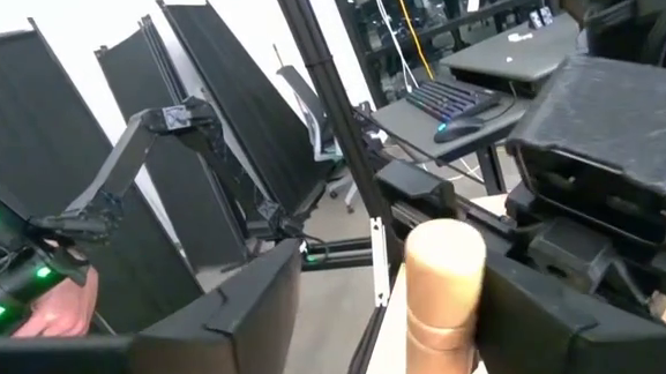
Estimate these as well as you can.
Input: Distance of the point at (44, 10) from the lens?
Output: roughly 2.22m
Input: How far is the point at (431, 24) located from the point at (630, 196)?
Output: roughly 3.59m
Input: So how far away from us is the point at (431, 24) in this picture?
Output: roughly 3.27m
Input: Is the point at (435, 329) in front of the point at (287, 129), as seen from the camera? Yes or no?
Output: yes
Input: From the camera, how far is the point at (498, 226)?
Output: roughly 0.15m
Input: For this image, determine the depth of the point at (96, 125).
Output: roughly 1.96m
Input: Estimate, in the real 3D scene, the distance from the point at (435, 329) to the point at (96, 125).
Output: roughly 2.28m
